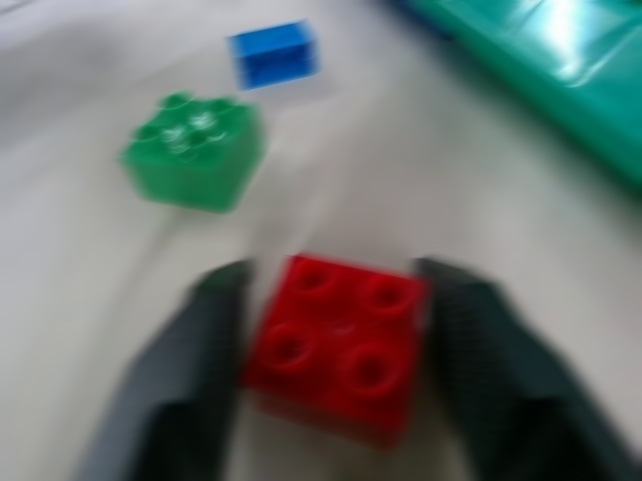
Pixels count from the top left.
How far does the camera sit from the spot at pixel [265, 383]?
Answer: 76 mm
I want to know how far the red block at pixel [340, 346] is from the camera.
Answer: 80 mm
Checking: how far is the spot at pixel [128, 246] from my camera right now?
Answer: 124 mm
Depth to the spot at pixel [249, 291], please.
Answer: 108 mm
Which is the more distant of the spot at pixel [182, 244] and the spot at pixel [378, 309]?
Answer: The spot at pixel [182, 244]
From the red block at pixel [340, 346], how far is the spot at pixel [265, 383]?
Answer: 16 mm
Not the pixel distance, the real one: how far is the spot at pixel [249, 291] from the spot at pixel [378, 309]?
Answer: 42 mm
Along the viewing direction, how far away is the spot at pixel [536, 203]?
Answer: 119 mm
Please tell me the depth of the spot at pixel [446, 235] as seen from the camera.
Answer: 114 mm
